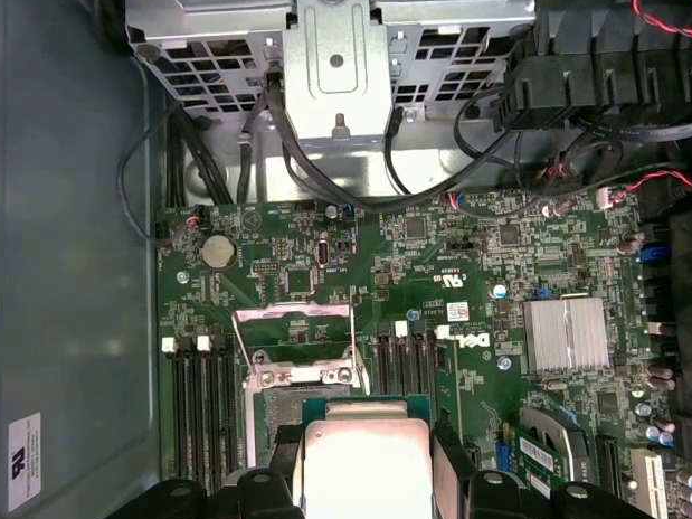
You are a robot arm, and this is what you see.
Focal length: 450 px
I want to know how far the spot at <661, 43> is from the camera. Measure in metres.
~0.211 metres
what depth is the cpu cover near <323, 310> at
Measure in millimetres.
~273 millimetres
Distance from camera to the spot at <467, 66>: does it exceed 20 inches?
No
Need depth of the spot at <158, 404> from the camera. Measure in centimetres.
~26.5 centimetres
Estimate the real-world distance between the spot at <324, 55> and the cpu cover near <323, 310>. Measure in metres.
~0.143 metres
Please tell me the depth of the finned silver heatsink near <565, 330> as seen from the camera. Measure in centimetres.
~26.3 centimetres
